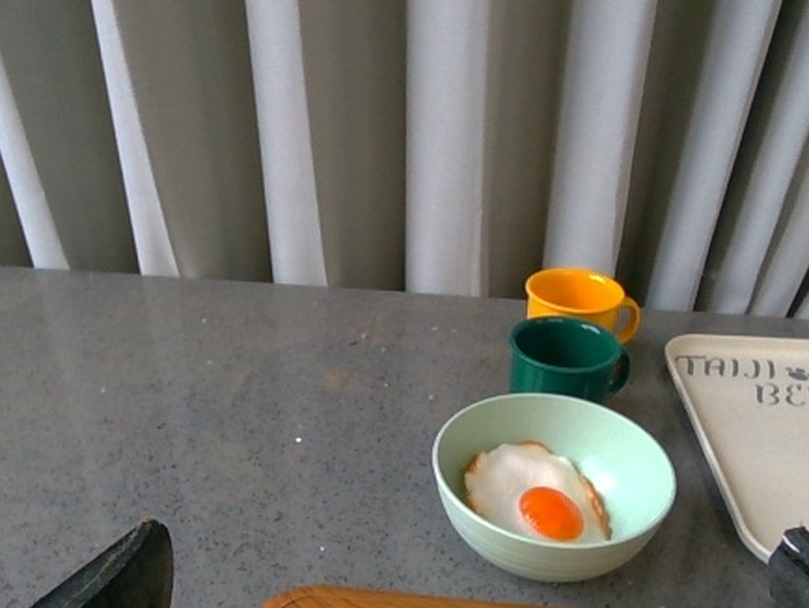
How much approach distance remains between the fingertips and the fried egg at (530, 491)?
25.7 centimetres.
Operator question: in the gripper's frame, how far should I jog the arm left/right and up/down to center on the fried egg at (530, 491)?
Right 6.6 centimetres, down 18.8 centimetres.
